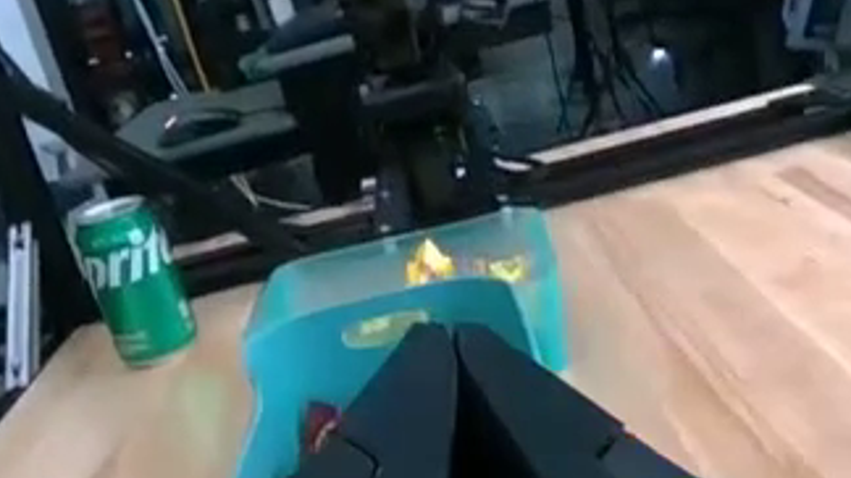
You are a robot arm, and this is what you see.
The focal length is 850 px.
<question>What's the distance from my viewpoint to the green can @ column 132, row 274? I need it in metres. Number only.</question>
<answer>0.633</answer>
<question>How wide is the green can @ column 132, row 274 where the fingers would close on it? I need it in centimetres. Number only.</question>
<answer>5.7</answer>
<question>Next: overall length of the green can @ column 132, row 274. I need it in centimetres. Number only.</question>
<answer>12.8</answer>
